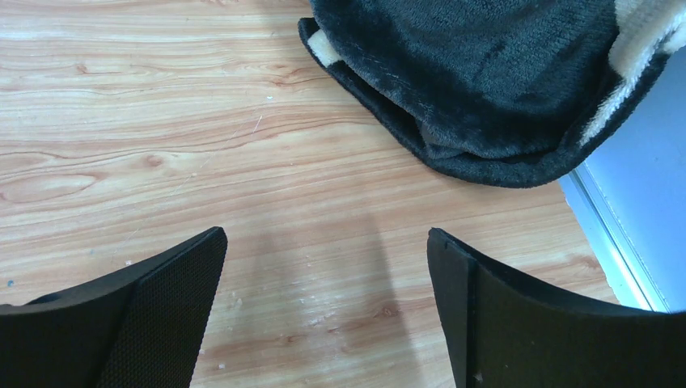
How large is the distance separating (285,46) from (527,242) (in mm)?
215

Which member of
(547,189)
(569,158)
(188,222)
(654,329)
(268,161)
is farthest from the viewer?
(547,189)

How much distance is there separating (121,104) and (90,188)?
58mm

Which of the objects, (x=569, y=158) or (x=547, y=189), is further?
(x=547, y=189)

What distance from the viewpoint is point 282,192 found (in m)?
0.208

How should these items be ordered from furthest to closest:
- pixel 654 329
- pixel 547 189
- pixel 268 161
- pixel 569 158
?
pixel 547 189 > pixel 268 161 > pixel 569 158 > pixel 654 329

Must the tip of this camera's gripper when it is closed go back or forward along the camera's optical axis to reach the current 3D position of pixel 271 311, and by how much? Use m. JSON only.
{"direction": "forward", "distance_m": 0.030}

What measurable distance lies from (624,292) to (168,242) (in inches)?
11.02

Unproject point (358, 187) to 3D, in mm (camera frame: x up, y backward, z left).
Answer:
(3, -217, -12)

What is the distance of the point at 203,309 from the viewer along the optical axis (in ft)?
0.416

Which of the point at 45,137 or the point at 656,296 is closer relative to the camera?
the point at 45,137

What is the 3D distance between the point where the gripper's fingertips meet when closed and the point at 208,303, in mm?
53

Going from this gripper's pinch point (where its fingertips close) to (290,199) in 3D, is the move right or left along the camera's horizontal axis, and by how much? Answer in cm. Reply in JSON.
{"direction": "left", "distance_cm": 2.4}

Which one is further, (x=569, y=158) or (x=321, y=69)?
(x=321, y=69)

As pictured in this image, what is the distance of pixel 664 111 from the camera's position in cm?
23.8

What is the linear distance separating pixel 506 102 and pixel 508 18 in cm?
4.5

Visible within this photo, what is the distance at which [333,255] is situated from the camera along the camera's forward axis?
197 millimetres

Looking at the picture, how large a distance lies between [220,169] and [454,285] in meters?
0.150

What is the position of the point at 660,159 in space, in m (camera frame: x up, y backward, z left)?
(0.023, -0.246, -0.229)

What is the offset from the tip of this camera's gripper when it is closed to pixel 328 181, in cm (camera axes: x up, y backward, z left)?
(2.6, -6.6, 0.1)

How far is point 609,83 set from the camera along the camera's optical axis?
0.148 m

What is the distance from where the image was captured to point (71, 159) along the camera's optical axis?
19.5 centimetres

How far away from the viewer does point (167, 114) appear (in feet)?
0.710

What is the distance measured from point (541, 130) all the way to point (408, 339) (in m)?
0.133

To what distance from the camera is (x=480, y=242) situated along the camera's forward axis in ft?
0.707

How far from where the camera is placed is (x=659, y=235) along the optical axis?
25.6 centimetres

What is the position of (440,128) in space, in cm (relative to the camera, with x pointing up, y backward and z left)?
(3.5, -19.5, -5.6)
